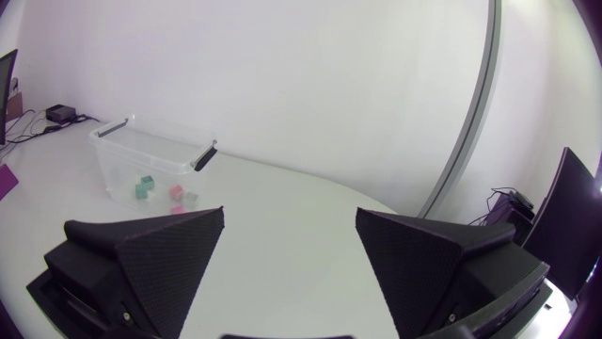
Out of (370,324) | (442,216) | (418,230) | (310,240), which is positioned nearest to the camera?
(418,230)

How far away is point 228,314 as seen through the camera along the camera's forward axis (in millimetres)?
273

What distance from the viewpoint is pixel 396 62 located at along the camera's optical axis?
0.64 m

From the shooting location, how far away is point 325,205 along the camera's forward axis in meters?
0.65

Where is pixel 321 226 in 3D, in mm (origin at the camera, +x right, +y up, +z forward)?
(77, -181, 549)

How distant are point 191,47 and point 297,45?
37.4cm

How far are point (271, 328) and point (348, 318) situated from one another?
0.15 metres

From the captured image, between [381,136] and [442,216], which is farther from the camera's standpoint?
[442,216]

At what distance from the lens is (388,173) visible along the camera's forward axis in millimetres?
828

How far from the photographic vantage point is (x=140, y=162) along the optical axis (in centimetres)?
31.3

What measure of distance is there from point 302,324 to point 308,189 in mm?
457

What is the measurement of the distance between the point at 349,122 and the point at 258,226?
478 millimetres

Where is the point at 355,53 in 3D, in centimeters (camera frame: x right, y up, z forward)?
(21.0, 35.4, 63.6)

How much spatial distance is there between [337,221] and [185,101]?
66.4cm

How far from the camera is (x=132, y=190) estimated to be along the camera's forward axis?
368mm

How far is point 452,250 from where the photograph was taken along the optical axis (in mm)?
40

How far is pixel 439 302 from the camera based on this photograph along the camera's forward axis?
0.129 feet

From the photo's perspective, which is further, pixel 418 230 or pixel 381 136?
pixel 381 136

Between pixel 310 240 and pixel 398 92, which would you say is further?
pixel 398 92

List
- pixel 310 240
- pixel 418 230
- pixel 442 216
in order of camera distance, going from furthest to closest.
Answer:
pixel 442 216
pixel 310 240
pixel 418 230

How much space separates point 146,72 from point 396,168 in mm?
1087

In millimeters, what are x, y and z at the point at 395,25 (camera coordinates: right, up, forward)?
(362, 466, 582)

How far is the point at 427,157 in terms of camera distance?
796 millimetres
